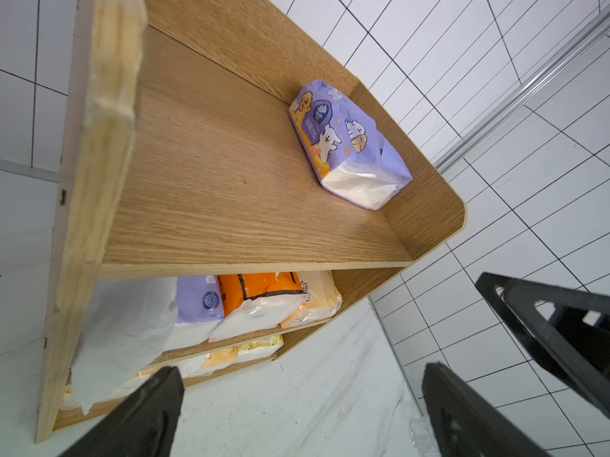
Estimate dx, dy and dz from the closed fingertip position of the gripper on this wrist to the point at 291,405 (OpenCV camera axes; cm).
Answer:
(-2.0, 24.5, 36.0)

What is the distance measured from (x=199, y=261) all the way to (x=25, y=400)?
32.9cm

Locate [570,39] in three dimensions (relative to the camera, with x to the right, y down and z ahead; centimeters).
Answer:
(59.8, -40.2, 60.9)

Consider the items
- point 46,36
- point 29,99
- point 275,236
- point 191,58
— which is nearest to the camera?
point 275,236

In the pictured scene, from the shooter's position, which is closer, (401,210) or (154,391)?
(154,391)

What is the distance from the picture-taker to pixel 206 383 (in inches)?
15.20

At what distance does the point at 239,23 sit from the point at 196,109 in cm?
11.3

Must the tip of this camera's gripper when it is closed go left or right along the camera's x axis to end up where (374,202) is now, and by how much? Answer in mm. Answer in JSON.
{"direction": "right", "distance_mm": 85}

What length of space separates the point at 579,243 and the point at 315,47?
2.159 ft

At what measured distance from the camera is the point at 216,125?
7.85 inches

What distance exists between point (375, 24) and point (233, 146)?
40.3 centimetres

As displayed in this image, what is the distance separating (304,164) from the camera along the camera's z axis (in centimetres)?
27.1

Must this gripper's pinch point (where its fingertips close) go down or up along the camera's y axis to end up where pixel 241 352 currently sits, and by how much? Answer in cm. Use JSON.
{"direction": "down", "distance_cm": 12.4}

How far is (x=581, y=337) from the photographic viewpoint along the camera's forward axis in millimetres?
179

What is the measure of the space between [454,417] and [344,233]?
173 mm

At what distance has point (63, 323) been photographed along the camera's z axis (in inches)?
4.36

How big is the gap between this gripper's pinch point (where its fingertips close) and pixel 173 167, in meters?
0.120

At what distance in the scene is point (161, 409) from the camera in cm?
8.2

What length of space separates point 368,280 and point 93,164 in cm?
32.7

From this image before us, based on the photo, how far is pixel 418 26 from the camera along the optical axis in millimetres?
475

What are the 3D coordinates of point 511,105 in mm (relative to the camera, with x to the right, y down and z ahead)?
(526, -296, 682)

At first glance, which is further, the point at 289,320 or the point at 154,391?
the point at 289,320

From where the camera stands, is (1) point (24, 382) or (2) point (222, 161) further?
(1) point (24, 382)

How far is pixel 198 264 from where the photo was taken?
0.124 metres

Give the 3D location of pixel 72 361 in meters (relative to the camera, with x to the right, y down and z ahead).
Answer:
(-0.138, 0.074, 0.145)

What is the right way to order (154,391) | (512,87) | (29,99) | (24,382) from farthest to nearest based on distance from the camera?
(512,87) > (29,99) > (24,382) > (154,391)

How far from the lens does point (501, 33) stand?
0.545m
